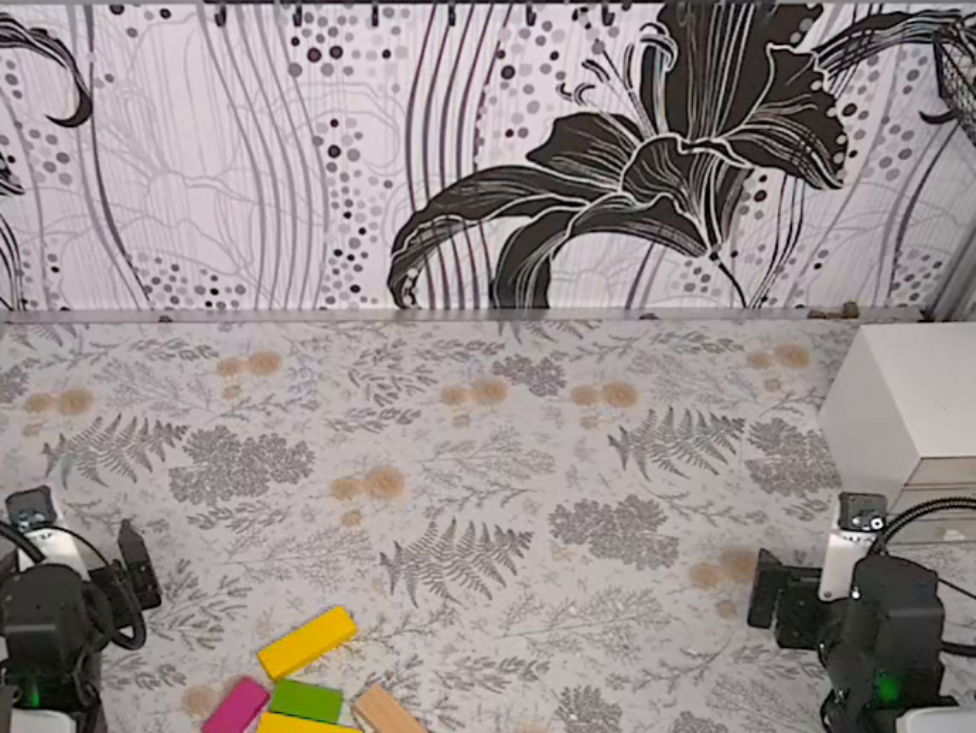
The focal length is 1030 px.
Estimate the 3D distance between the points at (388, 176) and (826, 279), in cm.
54.6
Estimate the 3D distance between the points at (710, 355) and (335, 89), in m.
0.521
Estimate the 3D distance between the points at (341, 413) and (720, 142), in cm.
50.3
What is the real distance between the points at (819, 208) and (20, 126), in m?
0.878
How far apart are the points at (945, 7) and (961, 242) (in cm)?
31.2
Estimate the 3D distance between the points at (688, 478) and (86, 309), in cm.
73.9
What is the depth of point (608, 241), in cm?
119.9
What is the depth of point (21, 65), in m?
1.023
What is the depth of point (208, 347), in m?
1.209
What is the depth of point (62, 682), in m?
0.736
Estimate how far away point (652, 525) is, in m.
1.051
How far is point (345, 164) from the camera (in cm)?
112.1
